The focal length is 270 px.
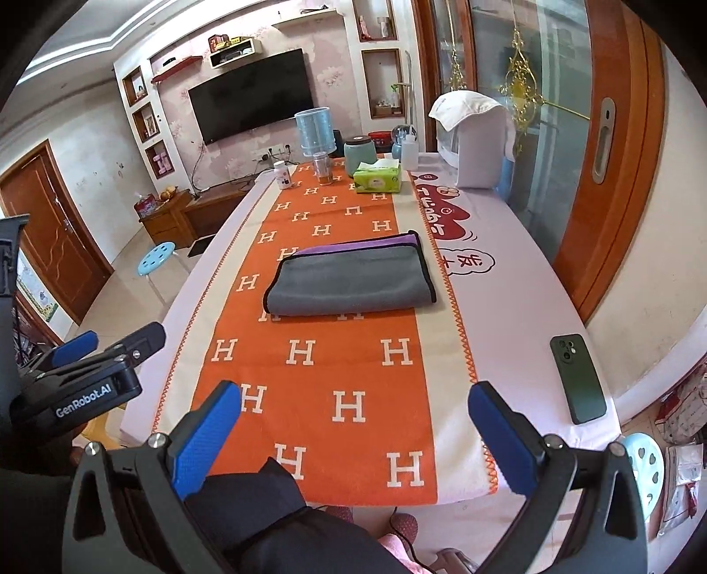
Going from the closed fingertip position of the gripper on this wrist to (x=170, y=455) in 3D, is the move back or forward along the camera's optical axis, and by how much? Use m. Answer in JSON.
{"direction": "back", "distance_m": 0.068}

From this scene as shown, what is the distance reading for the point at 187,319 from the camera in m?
0.512

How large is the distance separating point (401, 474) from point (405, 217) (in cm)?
57.4

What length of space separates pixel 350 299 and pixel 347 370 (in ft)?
0.414

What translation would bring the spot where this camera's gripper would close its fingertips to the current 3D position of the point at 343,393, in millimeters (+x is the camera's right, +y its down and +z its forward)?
(-17, 89, 235)

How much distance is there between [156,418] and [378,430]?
0.388m

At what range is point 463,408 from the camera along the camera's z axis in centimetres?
32.1

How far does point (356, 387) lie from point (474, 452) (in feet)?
0.611

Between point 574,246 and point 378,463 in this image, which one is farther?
point 574,246

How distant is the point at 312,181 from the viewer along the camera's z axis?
2.974 ft

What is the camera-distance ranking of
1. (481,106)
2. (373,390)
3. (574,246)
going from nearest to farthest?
(373,390), (574,246), (481,106)

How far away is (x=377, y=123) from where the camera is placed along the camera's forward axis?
1.864m

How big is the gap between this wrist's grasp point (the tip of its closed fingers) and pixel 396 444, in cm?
23.0

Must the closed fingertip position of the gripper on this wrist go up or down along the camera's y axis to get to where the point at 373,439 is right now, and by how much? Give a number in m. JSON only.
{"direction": "down", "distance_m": 0.137}

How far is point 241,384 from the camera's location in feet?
1.280

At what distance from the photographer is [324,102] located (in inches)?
71.39

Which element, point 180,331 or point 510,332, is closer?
point 510,332

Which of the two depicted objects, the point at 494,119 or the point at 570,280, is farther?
the point at 494,119

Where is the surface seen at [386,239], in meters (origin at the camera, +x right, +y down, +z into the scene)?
(0.071, -0.141, 0.581)

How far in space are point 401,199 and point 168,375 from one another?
719mm

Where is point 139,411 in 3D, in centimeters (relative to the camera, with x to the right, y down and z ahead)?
(-41.1, 20.6, 36.3)

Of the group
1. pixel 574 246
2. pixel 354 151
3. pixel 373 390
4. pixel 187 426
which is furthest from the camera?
pixel 354 151

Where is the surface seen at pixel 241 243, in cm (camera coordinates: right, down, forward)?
(-31.1, -16.5, 68.1)

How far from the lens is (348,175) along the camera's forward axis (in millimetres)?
877

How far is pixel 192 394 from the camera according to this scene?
384 millimetres

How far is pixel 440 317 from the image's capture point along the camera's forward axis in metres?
0.429

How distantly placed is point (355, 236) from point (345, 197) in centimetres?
22.6
